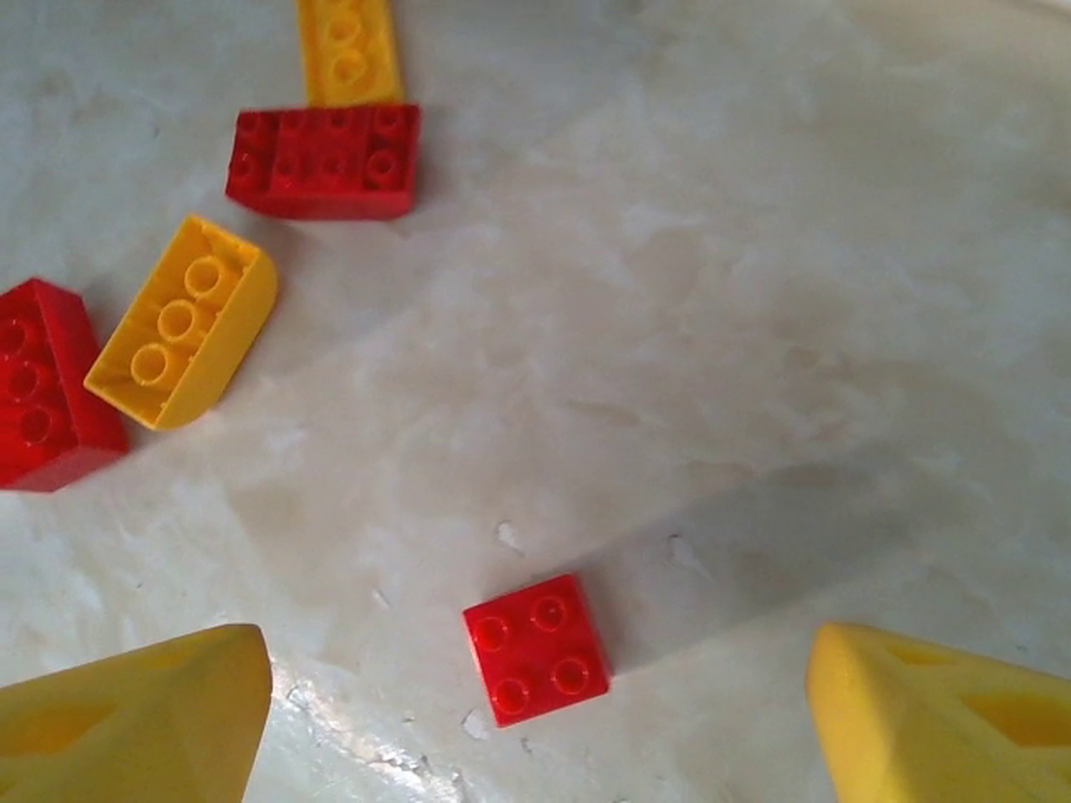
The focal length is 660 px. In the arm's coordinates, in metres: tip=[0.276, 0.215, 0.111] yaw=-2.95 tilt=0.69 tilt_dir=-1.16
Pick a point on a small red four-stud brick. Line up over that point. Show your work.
Small red four-stud brick: at (538, 648)
Where the gripper would land: (594, 612)
Offset right in the picture ≈ -0.014 m
Offset up in the picture ≈ -0.009 m
Picture right, in the arm's axes = (cos(yaw), sin(yaw)) = (cos(-2.95), sin(-2.95)) = (-0.982, -0.190)
Picture up, in the arm's axes = (-sin(yaw), cos(yaw)) = (0.190, -0.982)
Move = offset right × picture right + offset up × picture up = -0.014 × (-0.982, -0.190) + (-0.009) × (0.190, -0.982) = (0.012, 0.011) m
Target = tip + move = (0.276, 0.215) + (0.012, 0.011) = (0.288, 0.226) m
Distance to move = √(0.012² + 0.011²) = 0.016 m
Already lined up (within 0.02 m)? 0.016 < 0.02, so yes
